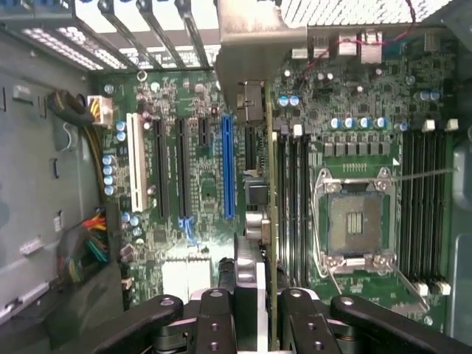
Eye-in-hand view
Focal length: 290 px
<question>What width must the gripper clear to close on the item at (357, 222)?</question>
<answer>About 4.9cm, judging by the image.</answer>
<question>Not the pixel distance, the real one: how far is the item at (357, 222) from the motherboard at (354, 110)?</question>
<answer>Around 10.2cm.</answer>
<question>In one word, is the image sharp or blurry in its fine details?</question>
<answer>Blurry</answer>
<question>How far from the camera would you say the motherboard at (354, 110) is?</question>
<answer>26.0cm or so.</answer>
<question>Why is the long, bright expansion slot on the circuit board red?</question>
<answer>The long, bright expansion slot is blue rather than red.</answer>
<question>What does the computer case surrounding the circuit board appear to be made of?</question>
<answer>The case appears to be made of metal.</answer>
